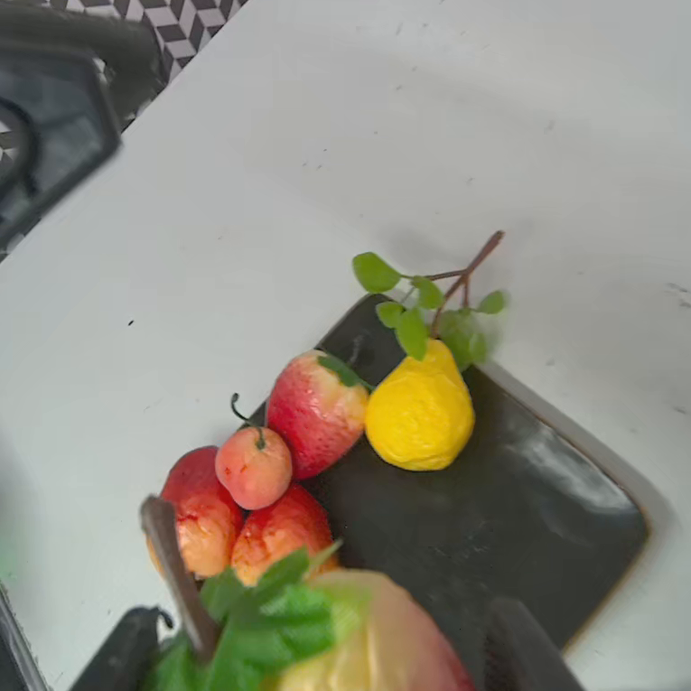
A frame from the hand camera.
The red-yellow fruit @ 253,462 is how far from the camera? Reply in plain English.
The z-distance from the camera to the red-yellow fruit @ 253,462 is 32.3 centimetres.
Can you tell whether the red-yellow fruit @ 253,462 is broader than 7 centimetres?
nope
